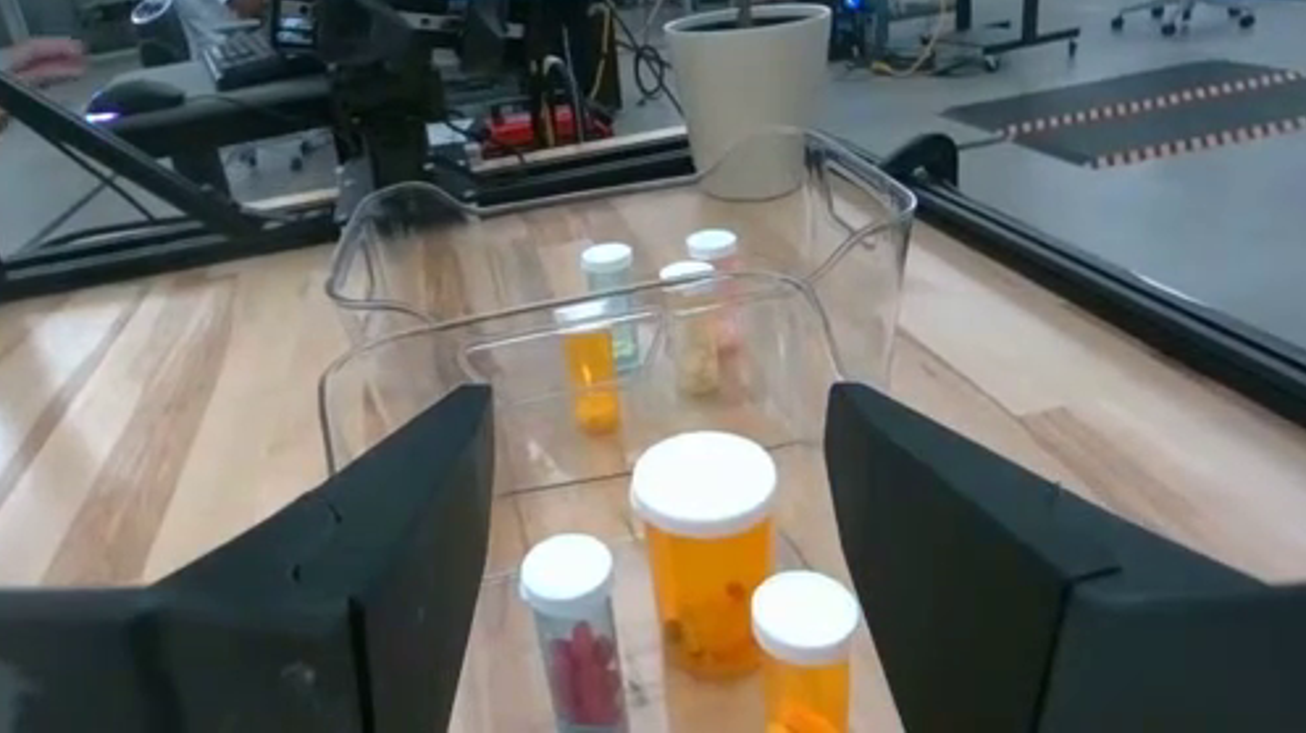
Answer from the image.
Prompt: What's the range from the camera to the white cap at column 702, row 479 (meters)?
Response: Approx. 0.27 meters.

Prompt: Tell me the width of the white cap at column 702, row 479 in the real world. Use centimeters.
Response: Approx. 4 centimeters.

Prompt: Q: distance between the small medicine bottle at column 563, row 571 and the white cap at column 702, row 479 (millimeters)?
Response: Approx. 52 millimeters.

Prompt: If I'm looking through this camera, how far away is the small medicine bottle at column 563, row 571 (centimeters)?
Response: Approx. 25 centimeters.

